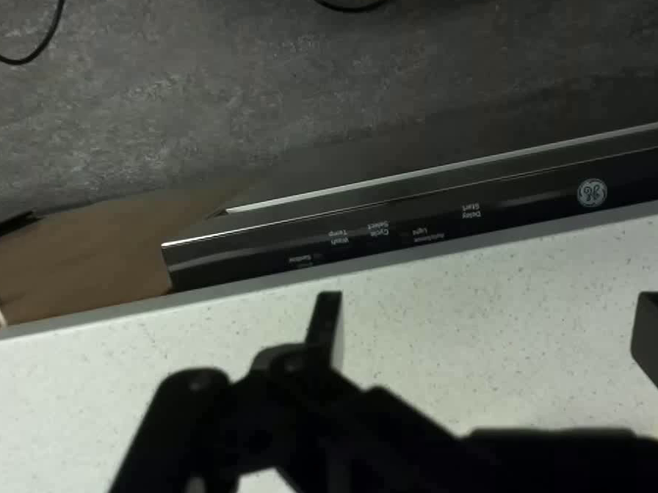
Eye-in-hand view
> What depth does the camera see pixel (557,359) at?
33.9 centimeters
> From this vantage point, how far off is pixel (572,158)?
37.1 centimeters
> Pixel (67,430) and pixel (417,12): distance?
97.0 centimeters
